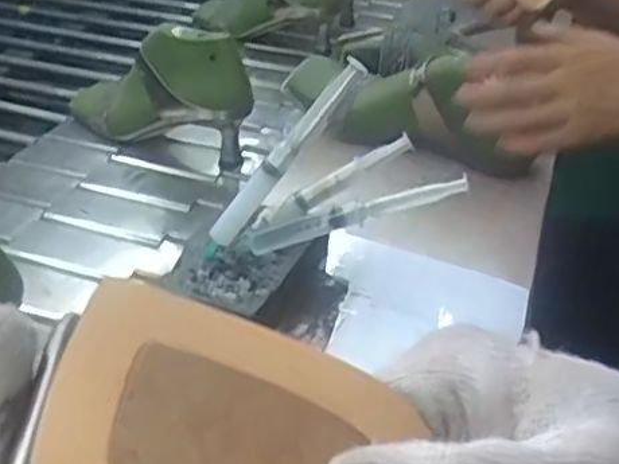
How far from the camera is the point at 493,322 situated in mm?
637

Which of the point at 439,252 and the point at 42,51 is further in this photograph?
the point at 42,51

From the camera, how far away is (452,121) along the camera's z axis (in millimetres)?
738

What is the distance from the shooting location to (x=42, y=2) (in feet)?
4.334

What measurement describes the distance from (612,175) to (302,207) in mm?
485

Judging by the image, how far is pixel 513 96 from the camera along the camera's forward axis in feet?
2.105

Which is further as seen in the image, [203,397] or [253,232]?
[253,232]

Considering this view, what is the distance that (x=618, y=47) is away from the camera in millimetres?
617

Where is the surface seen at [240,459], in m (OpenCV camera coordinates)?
(-0.015, 0.049, 0.170)

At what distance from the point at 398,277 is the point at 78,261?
11.24 inches

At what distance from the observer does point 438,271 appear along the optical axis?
62.5cm

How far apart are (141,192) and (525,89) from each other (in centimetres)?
39.0

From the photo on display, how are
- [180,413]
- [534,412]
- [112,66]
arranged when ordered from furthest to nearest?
[112,66] → [534,412] → [180,413]

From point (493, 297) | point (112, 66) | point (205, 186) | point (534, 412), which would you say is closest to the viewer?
point (534, 412)

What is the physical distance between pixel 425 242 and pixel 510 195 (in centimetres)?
13.5

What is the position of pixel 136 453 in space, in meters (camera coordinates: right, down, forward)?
(-0.035, 0.045, 0.158)

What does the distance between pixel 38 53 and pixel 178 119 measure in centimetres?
39.8

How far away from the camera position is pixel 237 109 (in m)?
0.805

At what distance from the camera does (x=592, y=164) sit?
89.4cm

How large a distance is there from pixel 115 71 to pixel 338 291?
0.555m

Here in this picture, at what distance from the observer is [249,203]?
0.527 meters

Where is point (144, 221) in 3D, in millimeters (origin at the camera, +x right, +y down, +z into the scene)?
(-159, -10, 753)

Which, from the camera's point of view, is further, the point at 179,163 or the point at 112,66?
the point at 112,66
